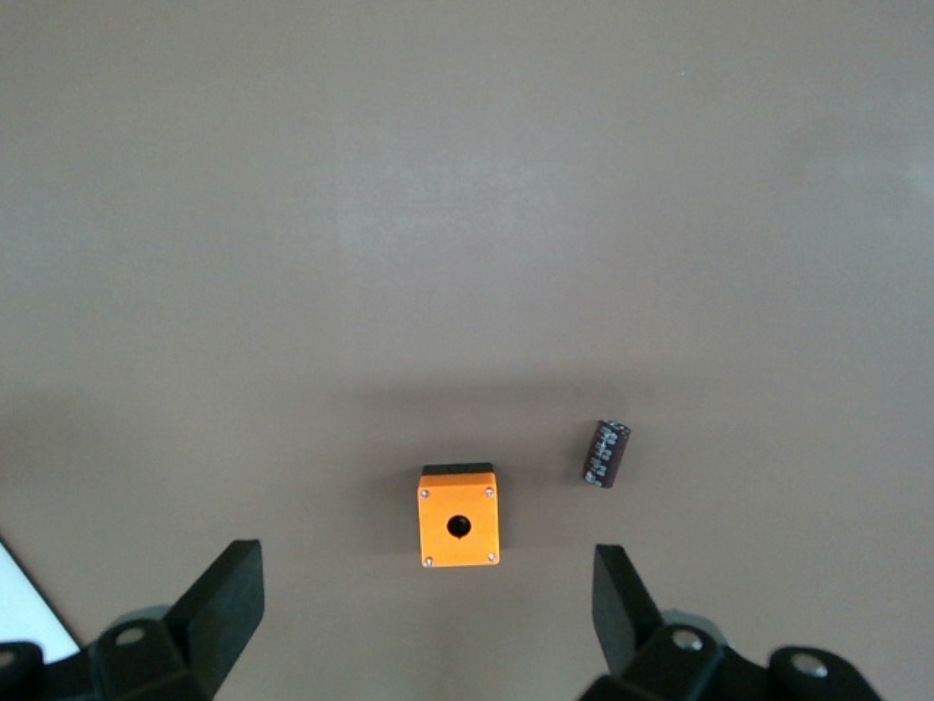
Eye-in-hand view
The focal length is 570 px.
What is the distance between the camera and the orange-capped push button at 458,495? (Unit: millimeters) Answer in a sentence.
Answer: From where the picture was taken, the orange-capped push button at 458,495 is about 510 mm away.
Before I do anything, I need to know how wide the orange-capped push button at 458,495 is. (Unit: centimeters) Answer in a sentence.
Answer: The real width of the orange-capped push button at 458,495 is roughly 7.0 cm.
